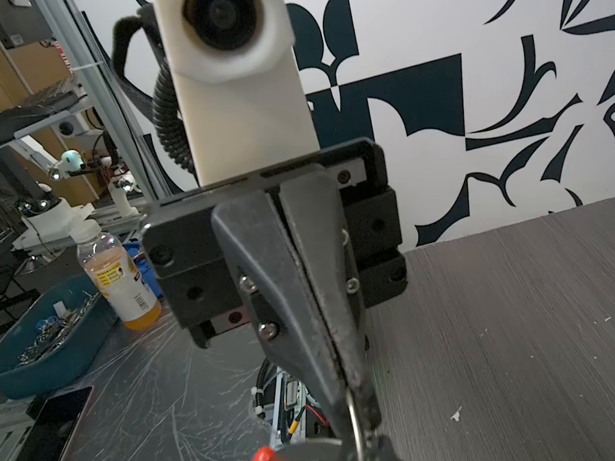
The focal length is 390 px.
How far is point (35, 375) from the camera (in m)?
0.58
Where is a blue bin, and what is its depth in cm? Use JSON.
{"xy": [16, 380], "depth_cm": 58.0}
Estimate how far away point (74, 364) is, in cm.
61.9
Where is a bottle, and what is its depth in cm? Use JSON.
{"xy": [100, 254], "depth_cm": 62.9}
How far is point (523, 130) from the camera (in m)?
0.71
